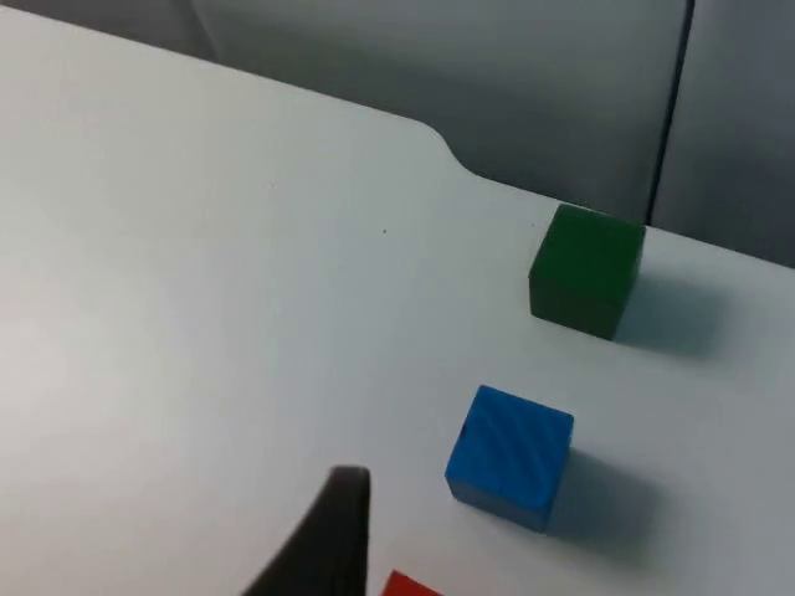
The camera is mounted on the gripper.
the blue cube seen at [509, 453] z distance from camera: 363 millimeters.
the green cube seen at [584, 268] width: 53 millimeters.
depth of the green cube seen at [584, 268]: 410 millimeters.
